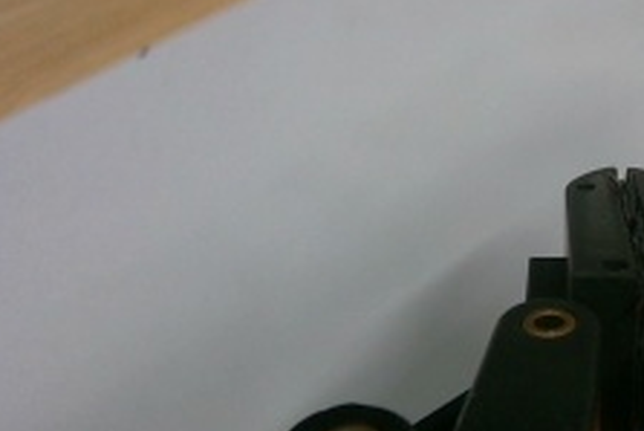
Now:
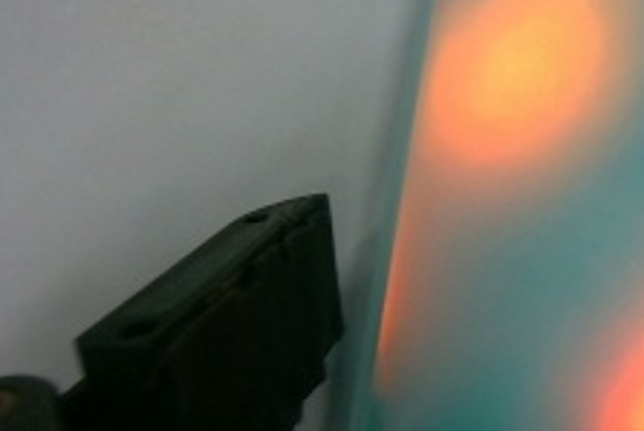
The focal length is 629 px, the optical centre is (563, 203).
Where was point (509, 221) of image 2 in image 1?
out of view
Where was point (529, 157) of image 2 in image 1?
out of view
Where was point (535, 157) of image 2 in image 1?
out of view
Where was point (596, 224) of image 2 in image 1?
out of view
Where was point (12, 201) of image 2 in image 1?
out of view
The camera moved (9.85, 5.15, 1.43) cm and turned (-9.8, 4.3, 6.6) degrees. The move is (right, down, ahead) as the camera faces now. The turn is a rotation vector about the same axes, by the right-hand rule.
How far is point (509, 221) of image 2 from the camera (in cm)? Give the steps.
Match in image 1: out of view, so can't triangulate
Depth ≈ 10.3 cm
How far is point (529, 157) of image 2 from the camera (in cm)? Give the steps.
Match in image 1: out of view, so can't triangulate
Depth ≈ 10.7 cm
